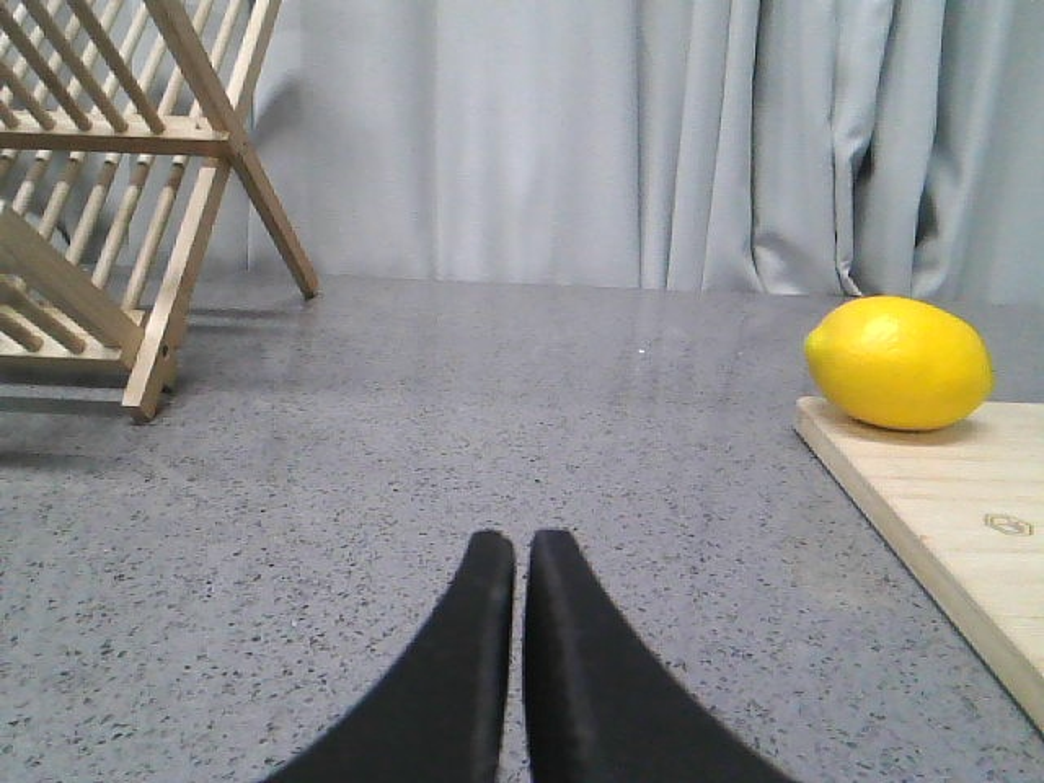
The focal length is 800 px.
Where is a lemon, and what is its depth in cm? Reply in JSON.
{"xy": [893, 359], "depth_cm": 37.1}
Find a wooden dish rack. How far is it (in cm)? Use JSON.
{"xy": [142, 115], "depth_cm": 47.6}
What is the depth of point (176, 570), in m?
0.302
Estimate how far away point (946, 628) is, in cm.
28.4
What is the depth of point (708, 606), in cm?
29.0
